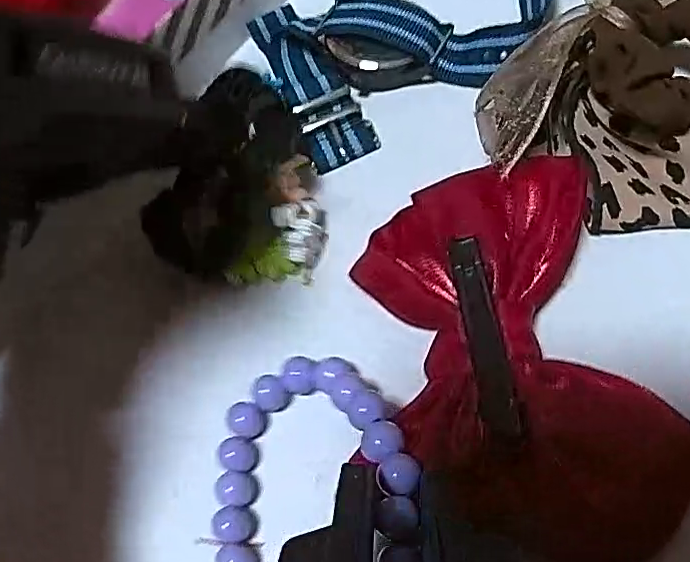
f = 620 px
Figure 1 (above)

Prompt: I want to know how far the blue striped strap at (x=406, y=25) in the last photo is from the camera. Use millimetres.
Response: 196

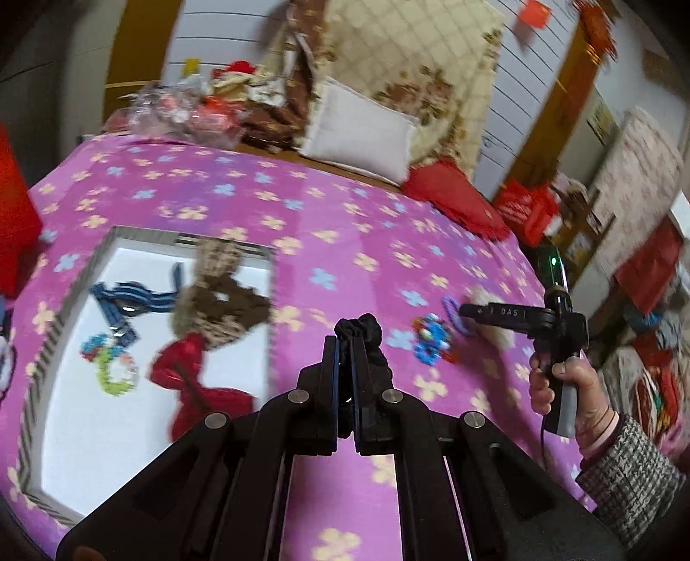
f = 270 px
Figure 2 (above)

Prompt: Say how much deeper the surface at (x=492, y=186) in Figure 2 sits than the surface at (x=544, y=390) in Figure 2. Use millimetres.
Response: 1050

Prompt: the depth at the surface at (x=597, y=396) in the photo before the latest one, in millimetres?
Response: 120

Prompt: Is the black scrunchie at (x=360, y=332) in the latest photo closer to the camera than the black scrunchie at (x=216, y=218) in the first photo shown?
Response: Yes

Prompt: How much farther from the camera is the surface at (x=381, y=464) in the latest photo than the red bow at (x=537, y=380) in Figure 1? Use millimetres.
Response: 78

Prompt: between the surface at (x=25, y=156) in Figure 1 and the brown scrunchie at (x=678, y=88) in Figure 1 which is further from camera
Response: brown scrunchie at (x=678, y=88) in Figure 1

